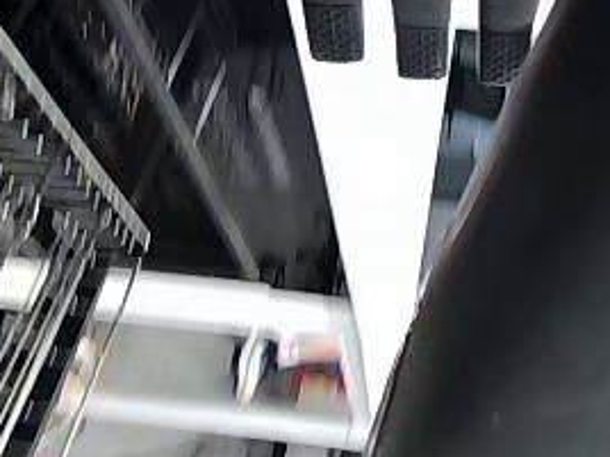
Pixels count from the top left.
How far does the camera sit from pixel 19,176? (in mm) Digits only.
603
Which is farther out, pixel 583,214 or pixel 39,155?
pixel 39,155
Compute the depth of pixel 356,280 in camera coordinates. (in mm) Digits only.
578
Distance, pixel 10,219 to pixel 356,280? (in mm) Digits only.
305
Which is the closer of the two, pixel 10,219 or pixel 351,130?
pixel 351,130
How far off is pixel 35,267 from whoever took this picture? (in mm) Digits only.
729
